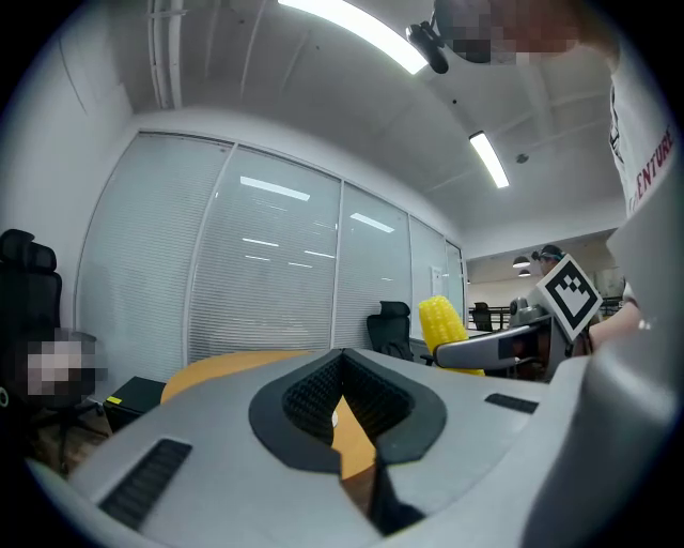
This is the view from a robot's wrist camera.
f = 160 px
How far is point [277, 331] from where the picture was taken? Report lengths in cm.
109.6
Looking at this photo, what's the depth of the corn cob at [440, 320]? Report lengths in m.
0.163
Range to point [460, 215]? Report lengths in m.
3.289
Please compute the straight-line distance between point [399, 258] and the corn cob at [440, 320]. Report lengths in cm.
179.1
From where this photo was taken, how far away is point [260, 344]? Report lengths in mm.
1022
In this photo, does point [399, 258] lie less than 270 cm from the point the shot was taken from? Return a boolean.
True
